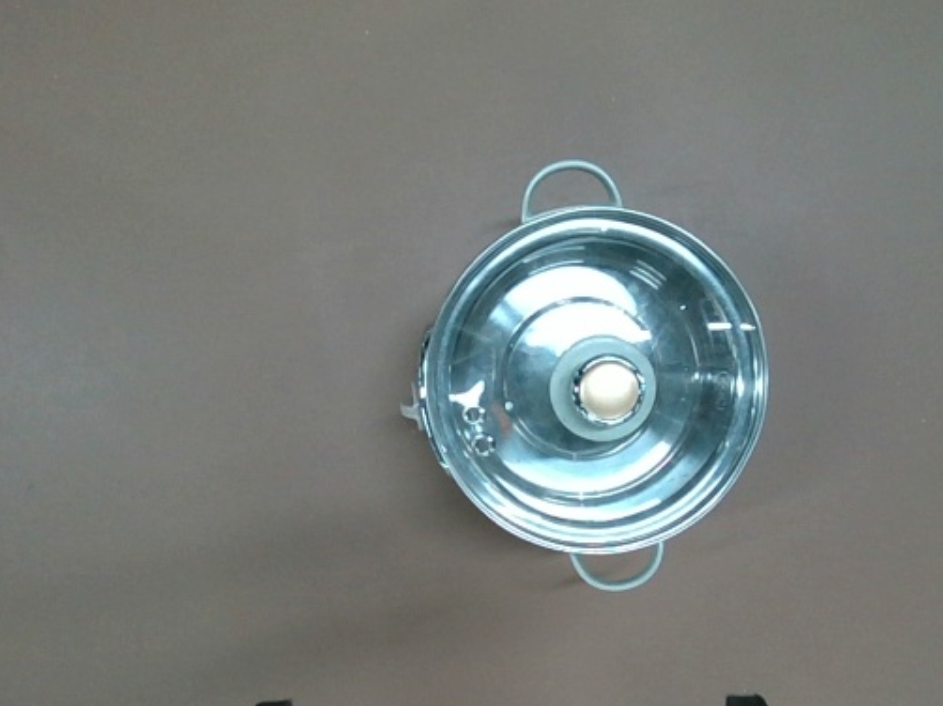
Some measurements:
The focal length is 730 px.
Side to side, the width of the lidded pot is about 24.3 cm.
